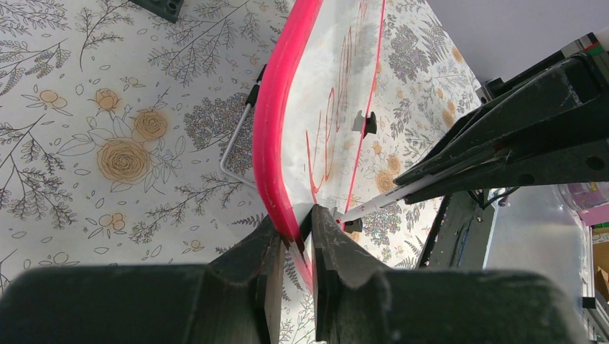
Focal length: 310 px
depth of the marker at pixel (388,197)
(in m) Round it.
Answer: ~0.23 m.
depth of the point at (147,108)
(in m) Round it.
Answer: ~0.28 m.
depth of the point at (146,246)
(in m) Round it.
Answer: ~0.25 m.
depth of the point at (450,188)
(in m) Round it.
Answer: ~0.20 m.
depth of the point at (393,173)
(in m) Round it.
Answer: ~0.46 m.
